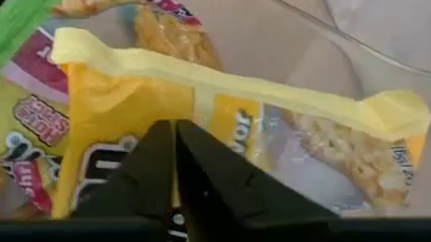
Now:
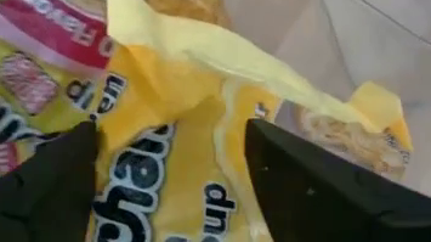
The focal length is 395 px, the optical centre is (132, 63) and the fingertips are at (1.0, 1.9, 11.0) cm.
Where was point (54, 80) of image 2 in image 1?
[66, 117]
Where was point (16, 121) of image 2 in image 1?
[37, 152]
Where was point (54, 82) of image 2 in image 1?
[66, 118]
